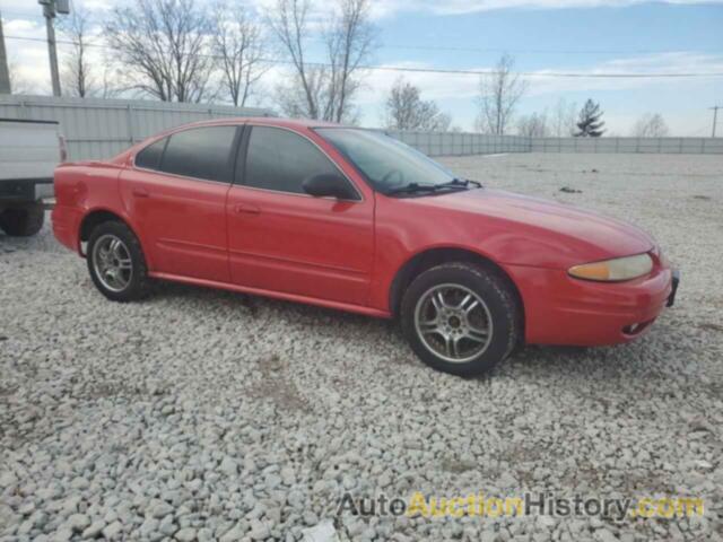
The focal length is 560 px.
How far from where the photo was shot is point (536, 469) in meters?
2.60

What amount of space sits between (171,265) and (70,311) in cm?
93

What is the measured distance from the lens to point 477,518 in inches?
89.6

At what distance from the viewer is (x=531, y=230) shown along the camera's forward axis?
324cm

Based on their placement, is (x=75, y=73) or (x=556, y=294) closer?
(x=556, y=294)

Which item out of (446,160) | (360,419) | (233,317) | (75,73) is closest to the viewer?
(360,419)

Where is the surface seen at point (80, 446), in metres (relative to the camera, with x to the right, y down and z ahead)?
(-1.34, 0.84, 2.69)

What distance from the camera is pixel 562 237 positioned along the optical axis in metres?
3.20

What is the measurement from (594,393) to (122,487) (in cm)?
256

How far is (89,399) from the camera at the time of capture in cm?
315

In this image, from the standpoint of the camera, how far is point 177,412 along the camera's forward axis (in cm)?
304

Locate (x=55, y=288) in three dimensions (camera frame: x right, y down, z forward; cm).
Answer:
(-282, 16, 521)

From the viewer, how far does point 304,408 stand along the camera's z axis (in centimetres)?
312

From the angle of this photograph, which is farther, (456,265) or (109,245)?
(109,245)

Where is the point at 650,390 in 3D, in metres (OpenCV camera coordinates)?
(1.71, 0.71, 3.35)

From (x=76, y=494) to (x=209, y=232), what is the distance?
2.20 metres

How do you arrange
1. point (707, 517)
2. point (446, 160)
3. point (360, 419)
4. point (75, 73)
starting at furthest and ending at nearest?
point (75, 73)
point (446, 160)
point (360, 419)
point (707, 517)

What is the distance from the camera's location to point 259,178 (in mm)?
4059

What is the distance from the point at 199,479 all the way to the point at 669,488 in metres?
2.05

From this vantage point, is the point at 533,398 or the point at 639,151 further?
the point at 639,151

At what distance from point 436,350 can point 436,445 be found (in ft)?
2.70

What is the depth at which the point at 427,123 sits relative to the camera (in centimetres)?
6209

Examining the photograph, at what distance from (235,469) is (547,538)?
1343mm
